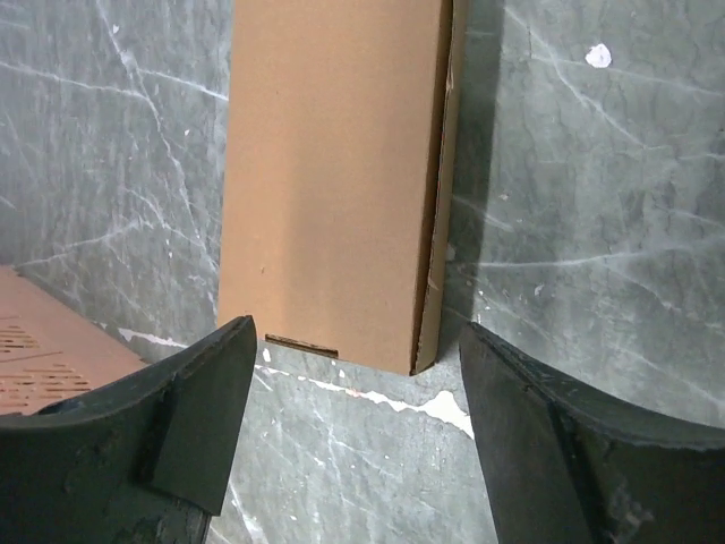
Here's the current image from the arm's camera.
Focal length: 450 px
(1) Estimate, in the real 3D scene, the distance from the point at (544, 175) to the point at (613, 286). Measure in inches. Return JSON.
Solution: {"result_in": 2.2}
(2) How far from the point at (325, 202) is the point at (56, 279) in inches? Return JSON.
Solution: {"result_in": 14.4}
(3) What depth would a depth sensor at the camera report for the point at (544, 175) in inches? Return JSON.
Solution: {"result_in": 7.9}
(4) How do the point at (621, 391) and the point at (56, 279) compare, which is closer to the camera? Return JSON.
Solution: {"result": "point at (621, 391)"}
(5) is the point at (501, 241) further away than 20 inches from cam
Return JSON.
Solution: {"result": false}
(6) Is the point at (671, 409) less than 4 inches from the camera? Return JSON.
Solution: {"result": false}
(7) The point at (613, 286) vs the point at (325, 202), which is nearer the lens? Return JSON.
Solution: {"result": "point at (613, 286)"}
